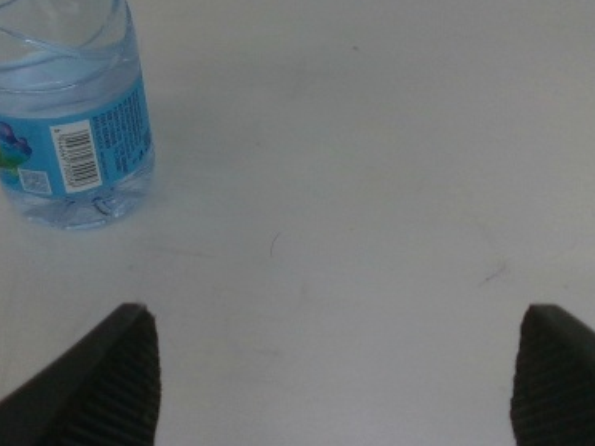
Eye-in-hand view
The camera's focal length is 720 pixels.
Hey, is the hand aimed at the bottle @ (x=39, y=10) to within about 5 centimetres?
no
At what distance from the camera does the bottle @ (x=39, y=10) appear in centimetres? Spell it out.
twenty-four centimetres
